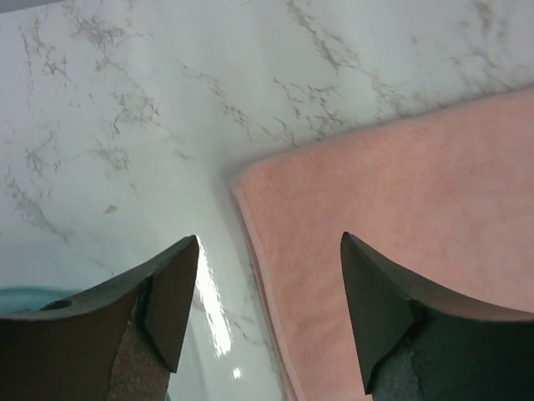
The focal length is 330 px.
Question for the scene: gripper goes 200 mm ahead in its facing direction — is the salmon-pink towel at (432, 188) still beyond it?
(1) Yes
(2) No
(2) No
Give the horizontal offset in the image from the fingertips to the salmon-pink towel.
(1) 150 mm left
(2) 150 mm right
(2) 150 mm right
